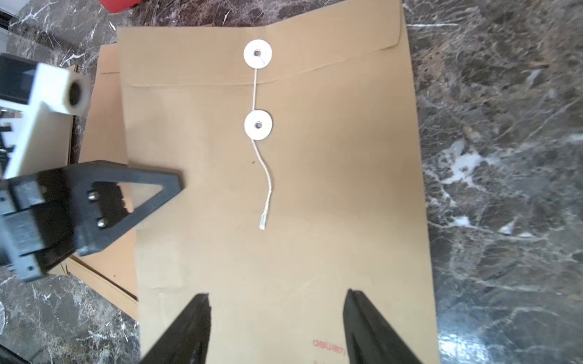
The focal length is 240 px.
Prompt: Can you tell how far the spot at pixel <501, 79> is from the camera, in cm?
Response: 15.6 centimeters

Prompt: If I drew a straight line from the spot at pixel <269, 135> to the spot at pixel <461, 132>, how long would it be, in cm?
Response: 14.1 centimeters

Prompt: Estimate the camera's range to the spot at pixel <35, 360>. [cm]
Response: 39.2 centimeters

Prompt: What's the 3D distance the spot at pixel <501, 79> to the spot at pixel <399, 238>, in cm?
Response: 11.6 centimeters

Prompt: So how far is the spot at pixel <353, 308> from the spot at pixel <415, 322>, in cm?
Response: 11.1 centimeters

Prompt: the depth at the spot at pixel <353, 308>, in cm?
Response: 8.9 centimeters

Prompt: I need to know which of the spot at pixel <399, 238> and the spot at pixel <269, 135> is farther from the camera.
Response: The spot at pixel <269, 135>

Prompt: The spot at pixel <461, 132> — depth, in cm?
Response: 16.4 centimeters

